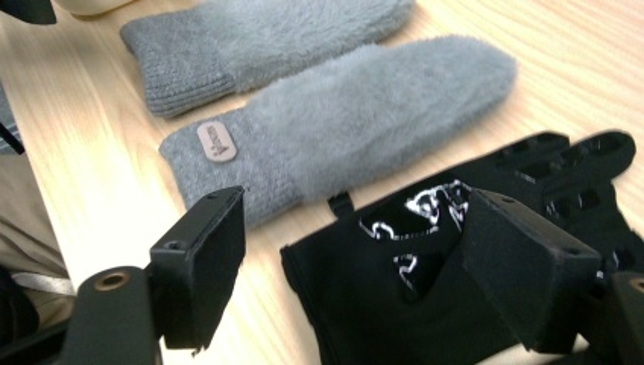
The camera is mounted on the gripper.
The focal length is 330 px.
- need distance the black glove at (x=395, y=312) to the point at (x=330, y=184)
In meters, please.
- My estimate is 0.073 m.
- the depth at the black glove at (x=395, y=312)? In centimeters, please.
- The black glove at (x=395, y=312) sits about 16.0 cm away.
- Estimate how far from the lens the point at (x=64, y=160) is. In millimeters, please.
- It's 230 mm away.
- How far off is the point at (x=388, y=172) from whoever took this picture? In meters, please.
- Close to 0.198 m.
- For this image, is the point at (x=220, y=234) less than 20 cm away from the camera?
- Yes
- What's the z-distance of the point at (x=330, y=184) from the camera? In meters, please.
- Estimated at 0.184 m.
